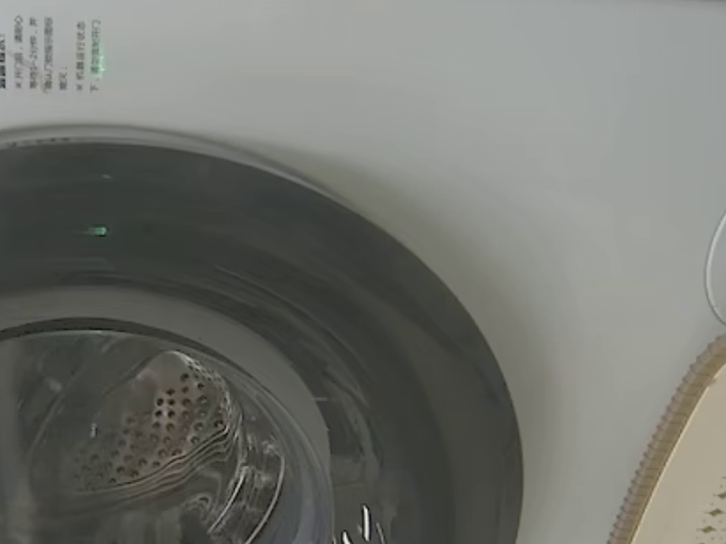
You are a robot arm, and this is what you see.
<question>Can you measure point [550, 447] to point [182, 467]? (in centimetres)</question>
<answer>21.6</answer>
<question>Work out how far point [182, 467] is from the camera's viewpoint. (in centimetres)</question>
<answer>52.1</answer>
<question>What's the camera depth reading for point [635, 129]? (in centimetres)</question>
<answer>49.1</answer>
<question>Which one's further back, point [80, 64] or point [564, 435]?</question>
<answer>point [564, 435]</answer>
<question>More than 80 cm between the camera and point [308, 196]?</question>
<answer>no</answer>
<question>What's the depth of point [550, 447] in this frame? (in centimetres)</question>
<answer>54.4</answer>
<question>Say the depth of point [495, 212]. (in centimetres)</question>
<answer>48.1</answer>
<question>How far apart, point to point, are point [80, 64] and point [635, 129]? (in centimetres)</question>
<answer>26.9</answer>
